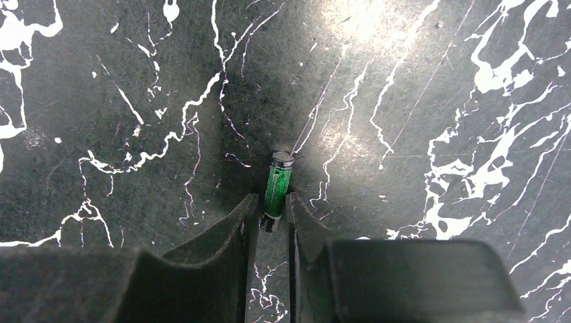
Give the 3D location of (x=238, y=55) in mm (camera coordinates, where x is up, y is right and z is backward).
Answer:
(44, -20, -119)

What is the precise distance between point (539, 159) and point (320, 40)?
0.12 meters

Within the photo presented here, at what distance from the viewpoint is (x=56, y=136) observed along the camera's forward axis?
5.25 inches

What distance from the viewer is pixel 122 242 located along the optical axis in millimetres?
164

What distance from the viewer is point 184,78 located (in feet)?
0.40

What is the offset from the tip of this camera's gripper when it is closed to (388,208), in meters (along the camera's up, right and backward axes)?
(-0.006, 0.063, -0.007)

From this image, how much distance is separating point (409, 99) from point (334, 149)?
0.04m

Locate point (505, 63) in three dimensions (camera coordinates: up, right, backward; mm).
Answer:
(42, 92, -121)

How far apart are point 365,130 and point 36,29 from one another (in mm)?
141

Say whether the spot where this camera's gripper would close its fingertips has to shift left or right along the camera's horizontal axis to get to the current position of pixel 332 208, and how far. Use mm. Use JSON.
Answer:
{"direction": "right", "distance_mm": 33}

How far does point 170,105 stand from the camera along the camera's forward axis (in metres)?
0.13

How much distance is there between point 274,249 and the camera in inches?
6.65

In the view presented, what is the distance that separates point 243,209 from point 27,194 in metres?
0.12

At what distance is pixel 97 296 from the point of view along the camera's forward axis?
3.0 cm

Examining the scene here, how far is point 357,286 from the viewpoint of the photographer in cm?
3.1

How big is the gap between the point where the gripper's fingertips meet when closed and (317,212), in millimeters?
27

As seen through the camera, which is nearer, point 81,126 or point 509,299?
point 509,299

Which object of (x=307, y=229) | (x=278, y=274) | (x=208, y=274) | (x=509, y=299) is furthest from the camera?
(x=278, y=274)

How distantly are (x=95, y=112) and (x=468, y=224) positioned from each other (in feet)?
0.65

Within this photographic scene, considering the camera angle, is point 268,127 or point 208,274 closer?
point 208,274

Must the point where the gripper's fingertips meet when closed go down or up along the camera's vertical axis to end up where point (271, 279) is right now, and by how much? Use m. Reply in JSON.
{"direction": "down", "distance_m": 0.054}

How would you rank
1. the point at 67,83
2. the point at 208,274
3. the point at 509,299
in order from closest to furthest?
the point at 509,299 → the point at 208,274 → the point at 67,83

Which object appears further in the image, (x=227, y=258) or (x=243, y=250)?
(x=243, y=250)

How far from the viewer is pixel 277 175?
0.453 feet

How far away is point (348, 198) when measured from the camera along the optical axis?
0.501ft

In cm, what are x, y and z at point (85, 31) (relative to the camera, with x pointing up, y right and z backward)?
(5.2, -7.9, -11.3)

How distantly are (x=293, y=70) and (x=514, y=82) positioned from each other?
0.10 m
